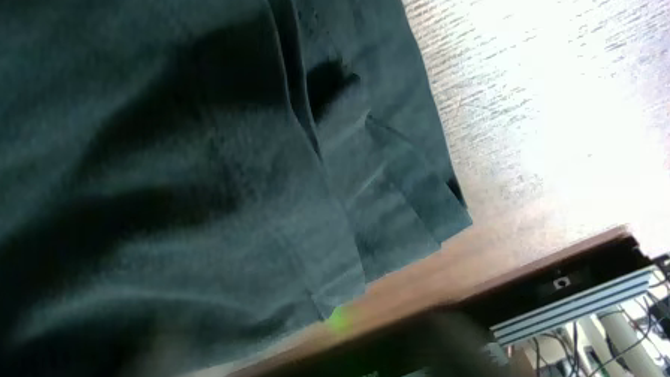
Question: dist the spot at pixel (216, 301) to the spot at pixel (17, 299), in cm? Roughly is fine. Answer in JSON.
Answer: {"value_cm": 6}

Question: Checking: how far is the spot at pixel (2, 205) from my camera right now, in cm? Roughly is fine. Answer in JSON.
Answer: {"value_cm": 13}

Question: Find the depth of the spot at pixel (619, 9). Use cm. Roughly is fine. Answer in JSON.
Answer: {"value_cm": 15}

